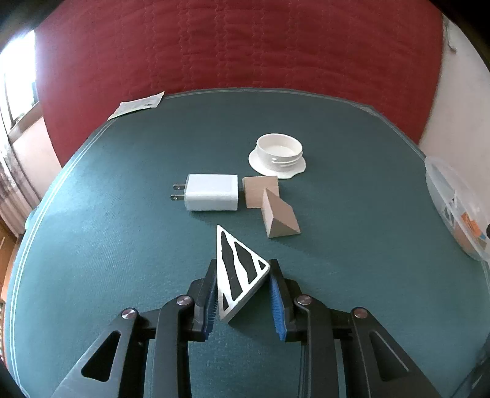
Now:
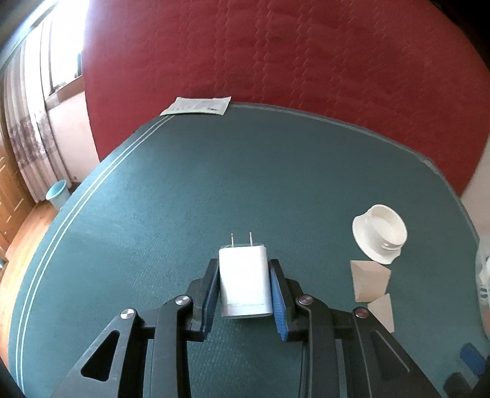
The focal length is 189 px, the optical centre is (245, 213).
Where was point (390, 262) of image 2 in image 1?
[289, 177]
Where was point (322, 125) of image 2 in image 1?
[244, 95]
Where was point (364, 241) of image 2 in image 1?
[260, 166]
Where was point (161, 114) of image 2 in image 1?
[108, 119]
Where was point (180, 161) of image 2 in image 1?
[120, 148]
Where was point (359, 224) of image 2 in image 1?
[254, 155]
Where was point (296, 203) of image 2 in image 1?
[201, 152]
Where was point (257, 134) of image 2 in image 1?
[181, 115]
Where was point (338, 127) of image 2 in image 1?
[261, 93]
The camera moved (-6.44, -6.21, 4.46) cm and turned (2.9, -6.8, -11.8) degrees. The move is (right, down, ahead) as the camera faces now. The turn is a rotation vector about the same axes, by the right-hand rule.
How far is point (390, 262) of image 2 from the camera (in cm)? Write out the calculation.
In image 1: (289, 177)
Lens distortion: too large to triangulate
Depth ≈ 14.1 cm
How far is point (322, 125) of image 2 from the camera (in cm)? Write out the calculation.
In image 1: (244, 95)
Lens distortion: too large to triangulate
Depth ≈ 34.5 cm
